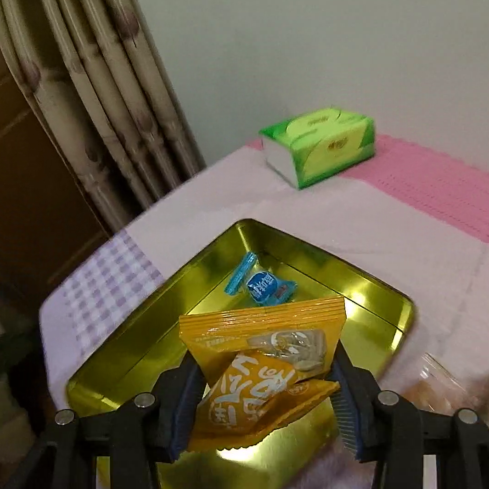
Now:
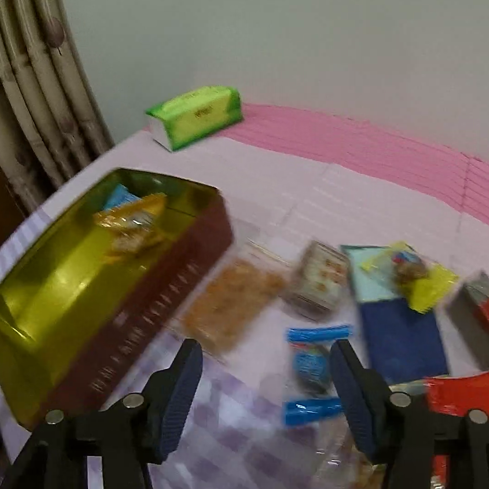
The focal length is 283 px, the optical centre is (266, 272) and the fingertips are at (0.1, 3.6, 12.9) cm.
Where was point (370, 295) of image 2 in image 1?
out of view
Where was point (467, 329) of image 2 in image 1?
out of view
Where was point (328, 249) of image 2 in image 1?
out of view
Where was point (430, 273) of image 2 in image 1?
out of view
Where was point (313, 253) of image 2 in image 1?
out of view
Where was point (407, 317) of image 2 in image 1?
out of view
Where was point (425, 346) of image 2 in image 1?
out of view
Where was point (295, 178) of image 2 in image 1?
[456, 262]
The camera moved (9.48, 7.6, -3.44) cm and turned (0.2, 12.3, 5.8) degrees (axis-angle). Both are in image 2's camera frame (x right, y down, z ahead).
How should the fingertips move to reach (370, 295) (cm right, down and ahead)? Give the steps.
Match in image 1: out of view, so can't triangulate
Depth by eye ≈ 18.0 cm
Right of the camera ≈ 7.0 cm
Down from the camera ≈ 1.6 cm
Offset = (right, down, depth) − fingertips = (7.0, 1.6, 18.0) − (0.1, 3.6, 12.9) = (6.9, -2.0, 5.1) cm
Between the fingers? no
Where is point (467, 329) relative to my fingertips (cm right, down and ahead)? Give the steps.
Match in image 1: out of view, so can't triangulate
Depth by eye ≈ 15.6 cm
Right of the camera ≈ 13.8 cm
Down from the camera ≈ 3.9 cm
Offset = (right, down, depth) − fingertips = (13.8, 3.9, 15.6) − (0.1, 3.6, 12.9) = (13.7, 0.3, 2.7) cm
Between the fingers? no
